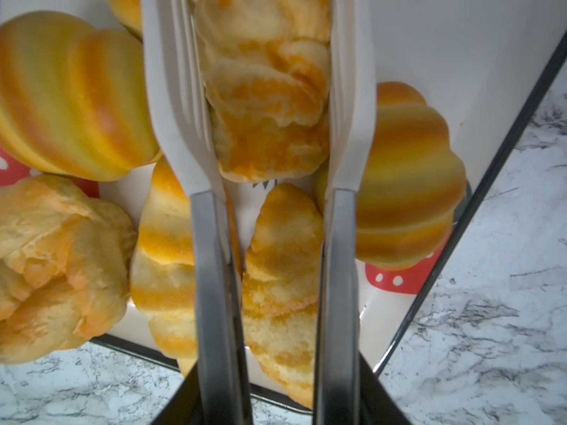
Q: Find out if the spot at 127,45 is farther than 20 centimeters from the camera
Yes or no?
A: No.
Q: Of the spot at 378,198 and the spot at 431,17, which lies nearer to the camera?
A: The spot at 378,198.
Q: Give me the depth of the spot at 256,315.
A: About 12.5 centimeters.
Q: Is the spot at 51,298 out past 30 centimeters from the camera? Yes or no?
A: No.
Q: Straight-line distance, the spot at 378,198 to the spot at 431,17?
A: About 9.9 centimeters.
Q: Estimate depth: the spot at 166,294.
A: About 11.9 centimeters.
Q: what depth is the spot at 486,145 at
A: About 13.0 centimeters.
